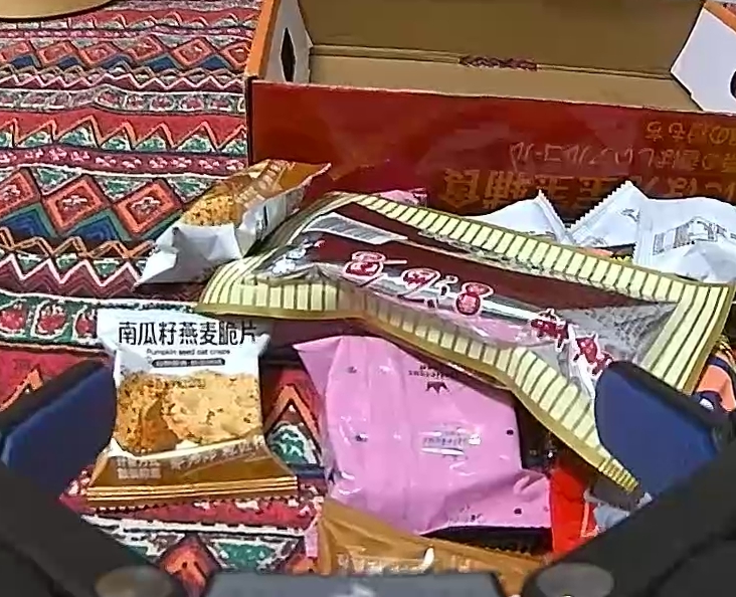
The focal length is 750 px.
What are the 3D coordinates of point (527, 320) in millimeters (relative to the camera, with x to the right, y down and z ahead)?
(47, 7, 219)

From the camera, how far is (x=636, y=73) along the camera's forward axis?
0.53m

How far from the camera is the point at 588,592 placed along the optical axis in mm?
63

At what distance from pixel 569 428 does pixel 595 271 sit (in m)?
0.08

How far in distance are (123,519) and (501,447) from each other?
116mm

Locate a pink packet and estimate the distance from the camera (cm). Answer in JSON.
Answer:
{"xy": [419, 435], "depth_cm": 22.6}

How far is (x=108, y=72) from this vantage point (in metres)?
0.47

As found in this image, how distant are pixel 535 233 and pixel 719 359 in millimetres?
93

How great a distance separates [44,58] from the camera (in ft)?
1.60

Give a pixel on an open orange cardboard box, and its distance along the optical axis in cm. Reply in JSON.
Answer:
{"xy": [551, 126], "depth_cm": 31.6}

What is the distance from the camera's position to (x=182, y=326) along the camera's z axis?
0.26m

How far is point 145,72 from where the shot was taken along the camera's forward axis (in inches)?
18.70

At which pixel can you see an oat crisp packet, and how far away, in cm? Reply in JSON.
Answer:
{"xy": [186, 405], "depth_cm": 23.6}

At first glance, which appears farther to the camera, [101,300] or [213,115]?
[213,115]

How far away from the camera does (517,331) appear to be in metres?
0.22

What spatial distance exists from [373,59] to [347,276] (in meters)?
0.31

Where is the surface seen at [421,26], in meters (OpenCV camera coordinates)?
(0.039, -0.192, 0.508)

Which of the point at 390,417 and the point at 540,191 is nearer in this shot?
the point at 390,417

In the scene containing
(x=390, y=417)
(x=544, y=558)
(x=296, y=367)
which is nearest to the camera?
(x=544, y=558)

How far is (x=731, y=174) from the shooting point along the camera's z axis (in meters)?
0.34
